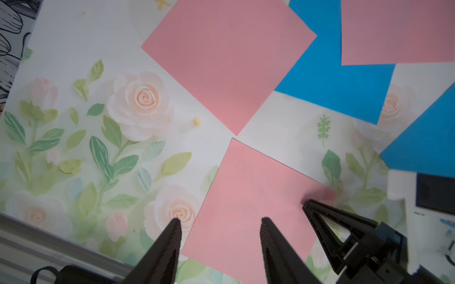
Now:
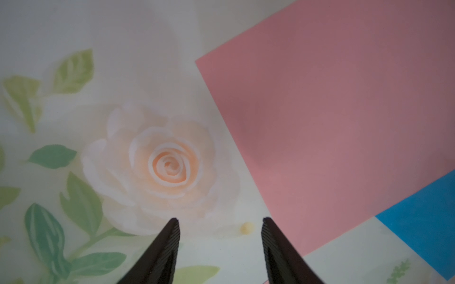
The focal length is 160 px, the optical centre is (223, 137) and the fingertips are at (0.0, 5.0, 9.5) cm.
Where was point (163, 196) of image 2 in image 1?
[146, 114]
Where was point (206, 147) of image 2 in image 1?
[158, 83]
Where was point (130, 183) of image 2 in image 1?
[129, 112]
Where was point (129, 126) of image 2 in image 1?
[122, 84]
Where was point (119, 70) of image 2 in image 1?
[112, 63]
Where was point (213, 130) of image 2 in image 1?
[159, 73]
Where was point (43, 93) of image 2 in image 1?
[87, 83]
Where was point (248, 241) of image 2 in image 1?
[201, 130]
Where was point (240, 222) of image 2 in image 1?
[191, 118]
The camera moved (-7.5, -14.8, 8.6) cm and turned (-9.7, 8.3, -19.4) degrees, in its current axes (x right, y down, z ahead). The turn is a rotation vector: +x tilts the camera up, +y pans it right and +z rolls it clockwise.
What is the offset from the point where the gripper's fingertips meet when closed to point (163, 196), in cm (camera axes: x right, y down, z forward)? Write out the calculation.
In image 1: (146, 114)
Lens distortion: small
With the camera's turn undone = (146, 114) rotated by (9.7, -8.3, 19.4) degrees = (129, 50)
Disparity in y = 50 - 196 = -146 px
Pixels from centre = 50 - 137 = -87 px
Depth = (focal length × move down - pixels from centre × move ahead) / disparity = (160 × (-14.8) - (-87) × 8.6) / (-146) = (-2368 - (-748.2)) / (-146) = -1619.8 / (-146) = 11.1 cm
Right of the camera ≈ -4.2 cm
Down from the camera ≈ 3.8 cm
From the fingertips = (right, down, depth) - fingertips = (-4.2, 3.8, 11.1) - (0.0, 5.0, 9.5) = (-4.2, -1.2, 1.6) cm
Would the fingertips close on that exact spot? no
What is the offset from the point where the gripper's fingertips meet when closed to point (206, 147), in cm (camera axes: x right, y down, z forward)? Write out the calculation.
In image 1: (158, 83)
Lens distortion: small
With the camera's turn undone = (158, 83) rotated by (9.7, -8.3, 19.4) degrees = (153, 19)
Disparity in y = 19 - 147 = -128 px
Pixels from centre = 19 - 137 = -118 px
Depth = (focal length × move down - pixels from centre × move ahead) / disparity = (160 × (-14.8) - (-118) × 8.6) / (-128) = (-2368 - (-1014.8)) / (-128) = -1353.2 / (-128) = 10.6 cm
Right of the camera = (x - centre x) × depth / focal length = (206 - 223) × 10.6 / 160 = -1.1 cm
Down from the camera = (y - centre y) × depth / focal length = (147 - 137) × 10.6 / 160 = 0.7 cm
From the fingertips = (right, down, depth) - fingertips = (-1.1, 0.7, 10.6) - (0.0, 5.0, 9.5) = (-1.1, -4.3, 1.1) cm
Would the fingertips close on that exact spot? no
